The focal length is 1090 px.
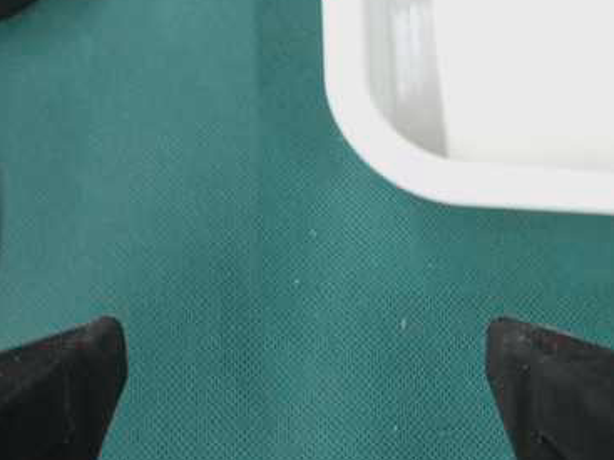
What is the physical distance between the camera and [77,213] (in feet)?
0.907

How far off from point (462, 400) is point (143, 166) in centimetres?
10.2

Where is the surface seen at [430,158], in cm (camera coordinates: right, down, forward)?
(2.9, -1.7, 25.5)

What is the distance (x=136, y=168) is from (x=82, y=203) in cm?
1.7

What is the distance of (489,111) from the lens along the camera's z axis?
311 mm

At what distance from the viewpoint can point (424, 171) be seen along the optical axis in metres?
0.254

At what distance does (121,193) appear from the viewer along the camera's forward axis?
28.1 centimetres

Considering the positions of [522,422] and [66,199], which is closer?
[522,422]

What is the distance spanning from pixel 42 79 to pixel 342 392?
0.115 meters

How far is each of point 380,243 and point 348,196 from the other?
0.051ft

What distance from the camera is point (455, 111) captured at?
30.9 cm

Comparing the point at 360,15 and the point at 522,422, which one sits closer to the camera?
the point at 522,422

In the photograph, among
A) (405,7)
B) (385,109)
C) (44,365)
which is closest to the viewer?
(44,365)

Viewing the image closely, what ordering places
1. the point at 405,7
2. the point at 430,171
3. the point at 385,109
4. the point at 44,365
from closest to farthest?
the point at 44,365 → the point at 430,171 → the point at 385,109 → the point at 405,7

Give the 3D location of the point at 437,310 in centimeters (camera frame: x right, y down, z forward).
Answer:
(3.4, 2.1, 28.2)

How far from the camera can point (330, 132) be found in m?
0.299

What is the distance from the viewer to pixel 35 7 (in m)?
0.301

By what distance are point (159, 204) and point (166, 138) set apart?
0.065 feet

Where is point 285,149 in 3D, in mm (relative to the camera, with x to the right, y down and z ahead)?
(-6, -21, 295)

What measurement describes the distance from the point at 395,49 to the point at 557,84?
0.160ft

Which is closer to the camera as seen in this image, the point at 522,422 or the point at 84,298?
the point at 522,422

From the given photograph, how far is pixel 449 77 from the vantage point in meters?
0.313

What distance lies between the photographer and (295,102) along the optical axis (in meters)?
0.302
